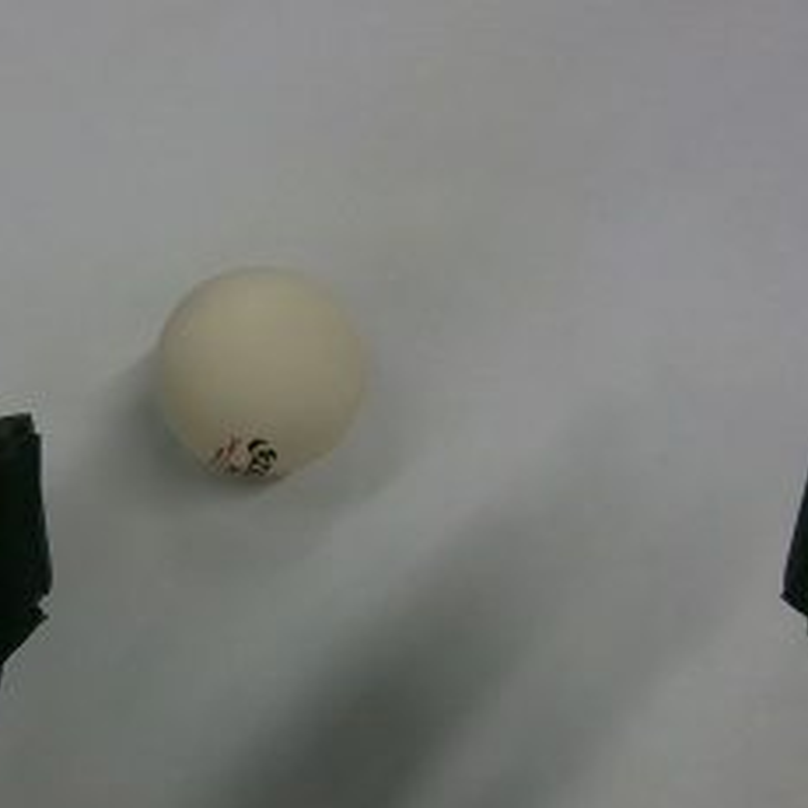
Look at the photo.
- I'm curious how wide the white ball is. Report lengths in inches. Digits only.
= 1.5
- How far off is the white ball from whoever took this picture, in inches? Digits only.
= 5.2
